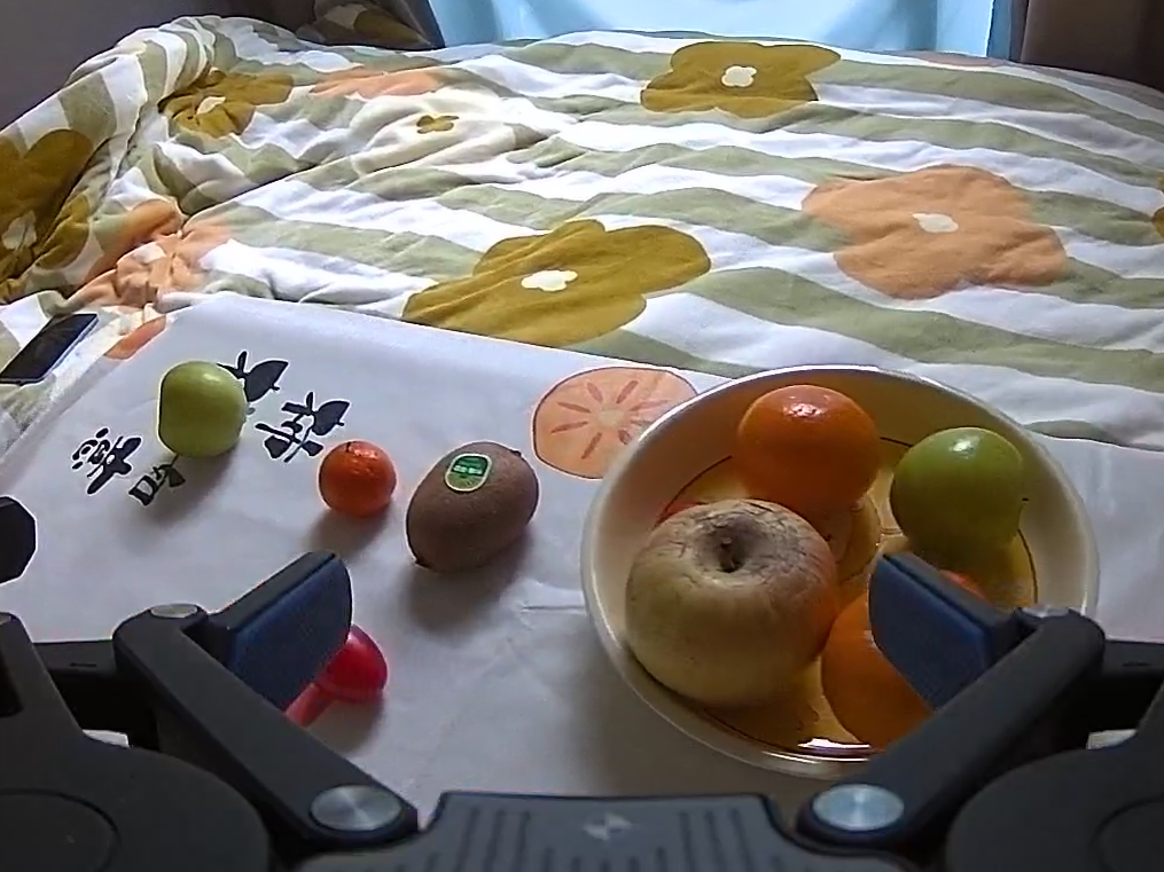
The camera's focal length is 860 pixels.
Jaw opening for the kiwi located at (474, 504), in mm?
64 millimeters.
How far from the camera would you say the bowl located at (678, 457) is, in mm?
373 millimeters.
Could you figure out which of the flowered quilt located at (1060, 245) and the orange located at (805, 447) is farther away?
The flowered quilt.
